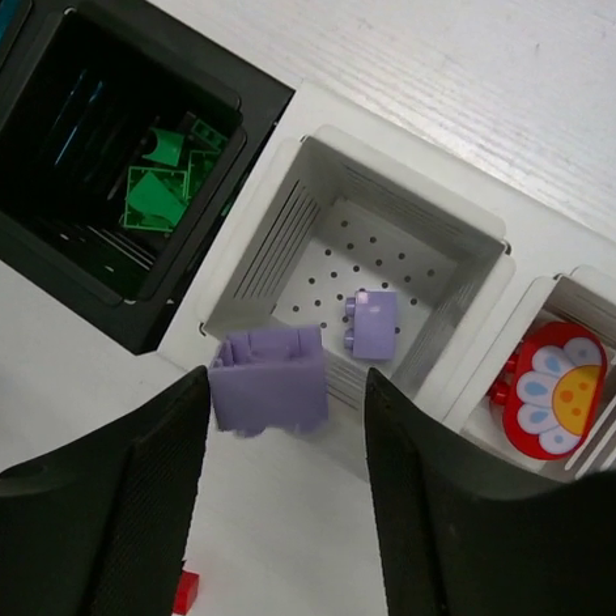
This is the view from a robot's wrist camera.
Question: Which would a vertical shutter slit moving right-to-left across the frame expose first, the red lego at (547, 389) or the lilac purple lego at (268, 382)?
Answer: the red lego

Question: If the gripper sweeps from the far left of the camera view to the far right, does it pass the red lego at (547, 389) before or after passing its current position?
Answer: after

